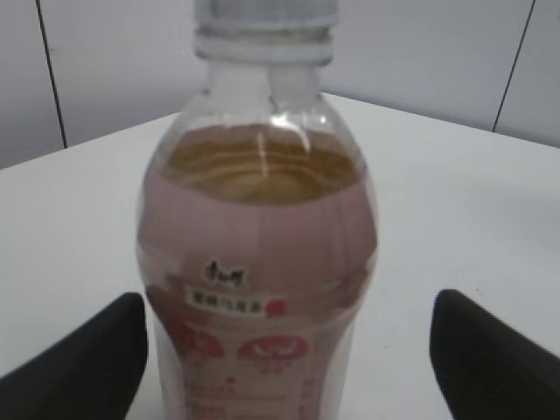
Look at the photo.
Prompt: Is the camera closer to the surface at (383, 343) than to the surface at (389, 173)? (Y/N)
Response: Y

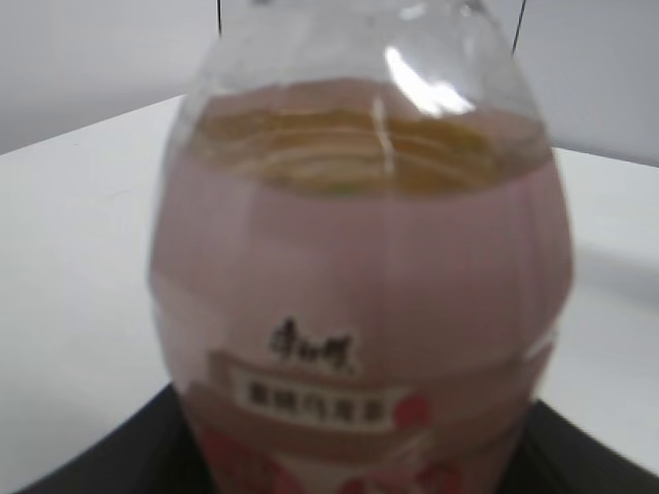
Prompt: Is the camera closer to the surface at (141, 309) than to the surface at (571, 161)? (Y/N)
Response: Y

